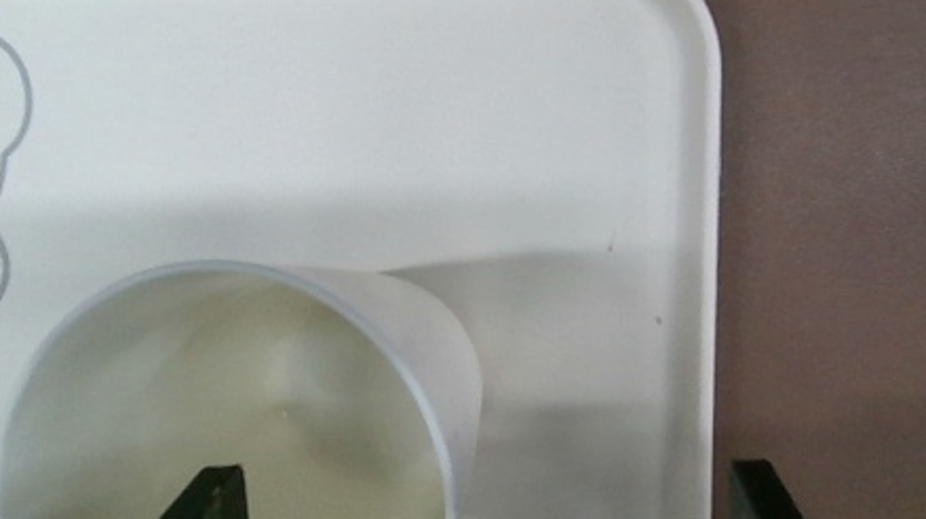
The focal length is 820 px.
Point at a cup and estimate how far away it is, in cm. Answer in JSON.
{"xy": [328, 380], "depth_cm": 21.1}
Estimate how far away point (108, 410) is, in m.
0.154
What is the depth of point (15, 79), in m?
0.223
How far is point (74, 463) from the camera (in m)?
0.145
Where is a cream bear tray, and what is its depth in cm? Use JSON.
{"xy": [477, 117], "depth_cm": 20.9}
